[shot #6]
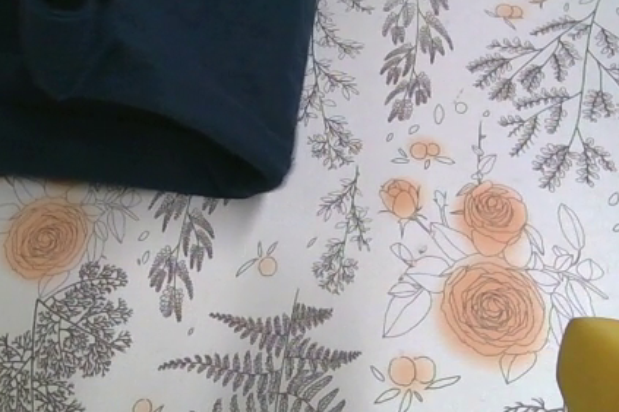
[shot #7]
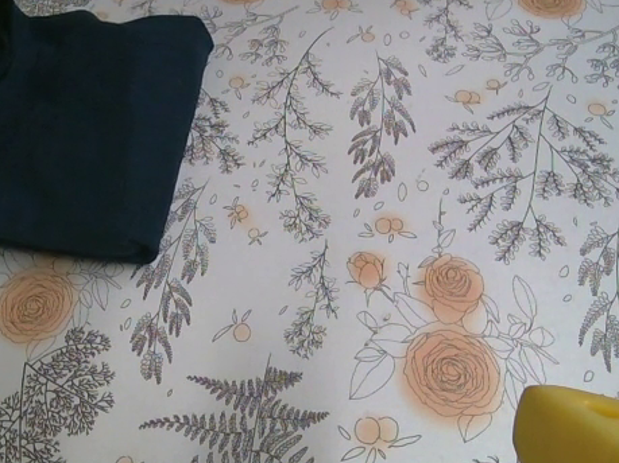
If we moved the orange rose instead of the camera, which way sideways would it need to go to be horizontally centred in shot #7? Left.
